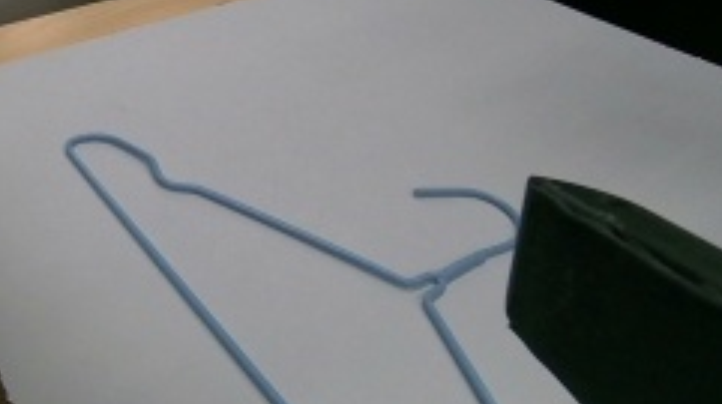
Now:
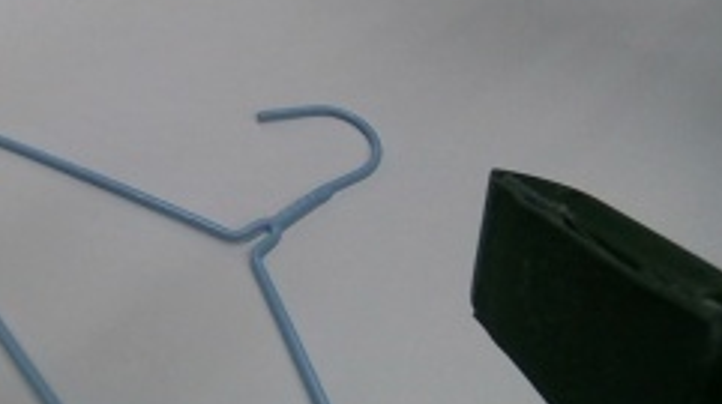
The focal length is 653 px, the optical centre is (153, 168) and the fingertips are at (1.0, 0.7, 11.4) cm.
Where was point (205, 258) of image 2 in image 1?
[384, 300]
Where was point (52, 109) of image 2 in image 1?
[240, 170]
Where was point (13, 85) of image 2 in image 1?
[205, 148]
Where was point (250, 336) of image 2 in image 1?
[430, 364]
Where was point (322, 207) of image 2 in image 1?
[479, 269]
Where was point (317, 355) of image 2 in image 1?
[491, 386]
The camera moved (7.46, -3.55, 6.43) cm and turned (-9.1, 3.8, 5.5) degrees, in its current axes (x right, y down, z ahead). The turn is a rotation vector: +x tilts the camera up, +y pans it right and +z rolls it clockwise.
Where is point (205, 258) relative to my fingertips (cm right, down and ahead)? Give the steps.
Match in image 1: (384, 300)
Lens distortion: small
Without the rotation = (384, 300) rotated by (9.1, -3.8, -5.5) degrees = (339, 173)
Disparity in x = 339 - 205 = 134 px
Pixels from centre = 339 - 153 = 186 px
Depth = (focal length * move right - pixels from centre * move ahead) / disparity = (653 * 7.46 - 186 * 6.43) / 134 = (4871.38 - 1195.98) / 134 = 3675.4 / 134 = 27.4 cm
Right of the camera = (x - centre x) * depth / focal length = (205 - 153) * 27.4 / 653 = 2.2 cm
Down from the camera = (y - centre y) * depth / focal length = (258 - 168) * 27.4 / 653 = 3.8 cm
Offset = (right, down, depth) - fingertips = (2.2, 3.8, 27.4) - (1.0, 0.7, 11.4) = (1.2, 3.1, 16.0) cm
Between the fingers? no
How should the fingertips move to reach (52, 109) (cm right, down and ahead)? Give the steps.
Match in image 1: (240, 170)
Lens distortion: small
Without the rotation = (240, 170) rotated by (9.1, -3.8, -5.5) degrees = (192, 60)
Disparity in x = 192 - 52 = 140 px
Pixels from centre = 192 - 153 = 39 px
Depth = (focal length * move right - pixels from centre * move ahead) / disparity = (653 * 7.46 - 39 * 6.43) / 140 = (4871.38 - 250.77) / 140 = 4620.61 / 140 = 33.0 cm
Right of the camera = (x - centre x) * depth / focal length = (52 - 153) * 33.0 / 653 = -5.1 cm
Down from the camera = (y - centre y) * depth / focal length = (109 - 168) * 33.0 / 653 = -3.0 cm
Offset = (right, down, depth) - fingertips = (-5.1, -3.0, 33.0) - (1.0, 0.7, 11.4) = (-6.1, -3.7, 21.6) cm
Between the fingers? no
